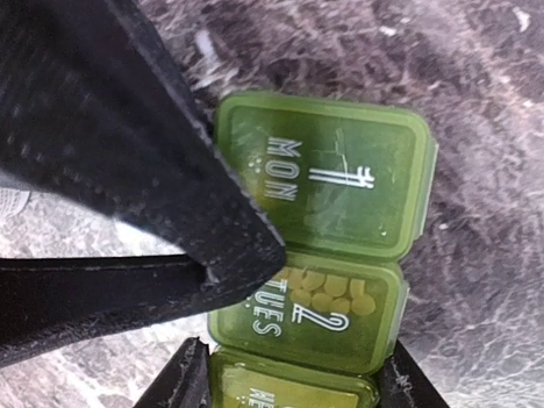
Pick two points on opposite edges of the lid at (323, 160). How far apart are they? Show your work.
Real span ≈ 2.8 cm
Edge pixels: (312, 249), (331, 100)
Span in the image = sqrt((331 - 312)^2 + (249 - 100)^2) = 150 px
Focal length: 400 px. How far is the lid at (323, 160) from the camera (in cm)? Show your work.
Distance = focal length * real span / span in the image = 400 * 2.8 / 150 = 7.5 cm
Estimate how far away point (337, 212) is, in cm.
7.1
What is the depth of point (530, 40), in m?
0.085
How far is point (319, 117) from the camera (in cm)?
7.0
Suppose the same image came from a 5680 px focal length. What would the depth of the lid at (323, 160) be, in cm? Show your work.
Distance = focal length * real span / span in the image = 5680 * 2.8 / 150 = 106.0 cm
